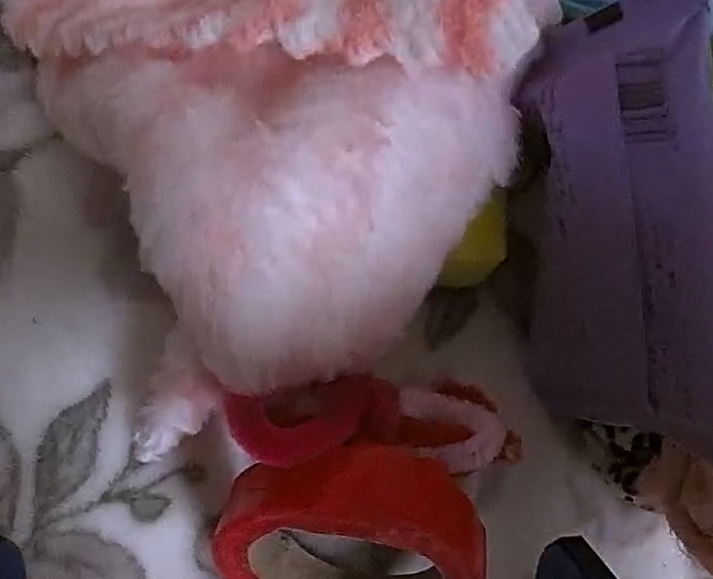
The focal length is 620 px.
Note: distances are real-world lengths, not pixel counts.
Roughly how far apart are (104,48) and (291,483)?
0.102 metres

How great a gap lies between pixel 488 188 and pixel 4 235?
120 millimetres

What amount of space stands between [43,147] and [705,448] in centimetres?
18.2

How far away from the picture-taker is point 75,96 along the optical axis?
0.405ft

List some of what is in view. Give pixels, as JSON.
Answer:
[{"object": "red tape roll", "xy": [346, 552]}]

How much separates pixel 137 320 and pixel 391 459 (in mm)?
73

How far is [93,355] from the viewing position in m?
0.141

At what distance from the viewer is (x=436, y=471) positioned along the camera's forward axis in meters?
0.116

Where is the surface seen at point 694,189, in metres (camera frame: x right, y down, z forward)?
(0.065, -0.021, 0.104)

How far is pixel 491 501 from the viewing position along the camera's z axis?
6.10 inches

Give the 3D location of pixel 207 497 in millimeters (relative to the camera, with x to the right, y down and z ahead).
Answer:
(-36, 50, 139)

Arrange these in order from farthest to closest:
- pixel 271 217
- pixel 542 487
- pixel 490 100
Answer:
pixel 542 487 > pixel 490 100 > pixel 271 217

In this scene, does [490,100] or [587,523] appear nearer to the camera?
[490,100]

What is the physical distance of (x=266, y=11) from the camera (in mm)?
106

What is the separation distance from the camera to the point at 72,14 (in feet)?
0.456

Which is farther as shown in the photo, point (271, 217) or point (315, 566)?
point (315, 566)

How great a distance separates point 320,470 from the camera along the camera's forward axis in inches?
4.43

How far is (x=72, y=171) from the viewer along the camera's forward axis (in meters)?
0.150
